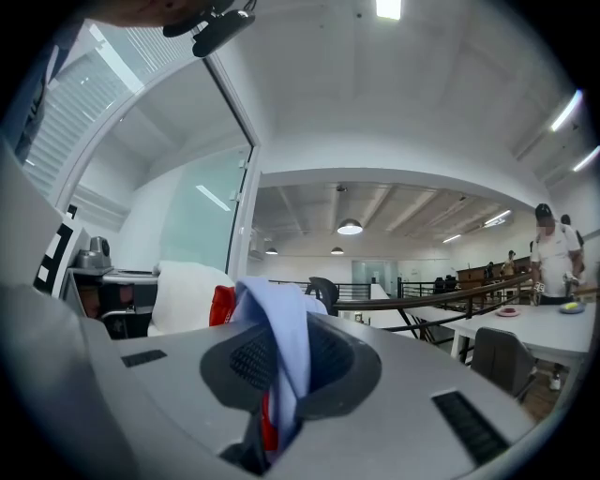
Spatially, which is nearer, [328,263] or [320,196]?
[320,196]

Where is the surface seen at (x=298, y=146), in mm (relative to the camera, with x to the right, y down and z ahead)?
(-10, -1054, 1417)

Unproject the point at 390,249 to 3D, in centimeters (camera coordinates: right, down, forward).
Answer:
(422.1, 42.9, 590.3)

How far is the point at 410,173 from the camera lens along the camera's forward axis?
112.7 centimetres

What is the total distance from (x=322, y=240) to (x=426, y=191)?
14.715 ft

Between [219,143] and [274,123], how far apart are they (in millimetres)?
871

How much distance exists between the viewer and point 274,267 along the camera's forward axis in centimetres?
657.7

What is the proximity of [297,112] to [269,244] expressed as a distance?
5.656 meters

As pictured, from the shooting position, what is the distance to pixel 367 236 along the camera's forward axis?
620.4cm

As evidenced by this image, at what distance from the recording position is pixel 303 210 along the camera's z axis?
15.746 ft

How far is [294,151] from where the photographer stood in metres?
1.398

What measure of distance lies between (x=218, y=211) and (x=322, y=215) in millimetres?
4313

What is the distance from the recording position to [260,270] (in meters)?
6.649

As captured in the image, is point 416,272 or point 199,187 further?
point 416,272

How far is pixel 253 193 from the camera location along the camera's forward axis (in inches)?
46.48

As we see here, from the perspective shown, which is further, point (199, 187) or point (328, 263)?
point (328, 263)

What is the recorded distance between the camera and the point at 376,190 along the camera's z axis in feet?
12.138
